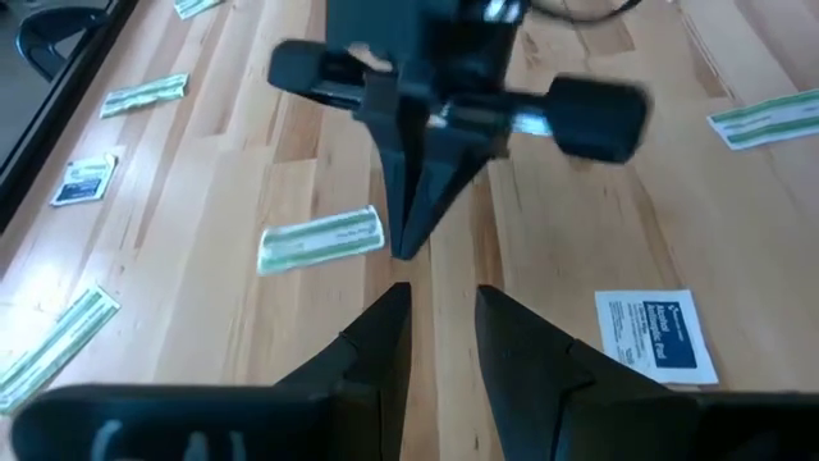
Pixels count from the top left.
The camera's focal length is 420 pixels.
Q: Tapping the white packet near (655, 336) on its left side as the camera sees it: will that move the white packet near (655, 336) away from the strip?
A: Yes.
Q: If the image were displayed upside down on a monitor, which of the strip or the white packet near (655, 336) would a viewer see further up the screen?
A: The white packet.
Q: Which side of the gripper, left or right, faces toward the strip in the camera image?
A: Left.
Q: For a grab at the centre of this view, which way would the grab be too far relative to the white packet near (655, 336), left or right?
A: Left.
